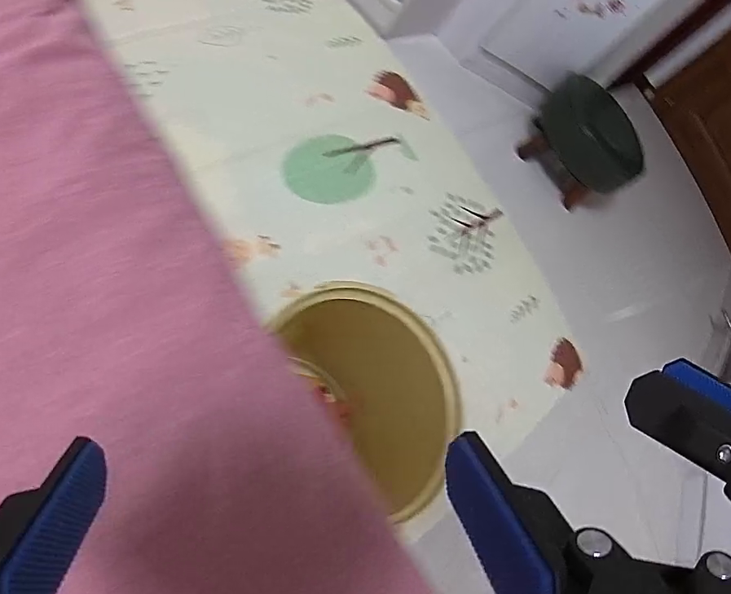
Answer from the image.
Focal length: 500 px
Give me the range from the camera to the point at <685, 517>. Answer in cm.

123.5

Give me the range from the camera to the point at <393, 246>. Answer in cm.

97.1

Give me the range from the camera to the point at <590, 283>. Answer in cm.

126.2

Give me the range from the camera to the point at <446, 528>. Answer in cm.

84.9

Give me the range from the camera to the point at <676, 283>. Answer in cm.

155.9

Give me the range from the camera to the point at <309, 36>. Answer in cm.

107.6

How long would a straight line from the point at <309, 36> to the point at <143, 88> be, in cm?

44.0

Could you work out the distance between the point at <676, 283> and the point at <685, 517>, in cm?

79.5

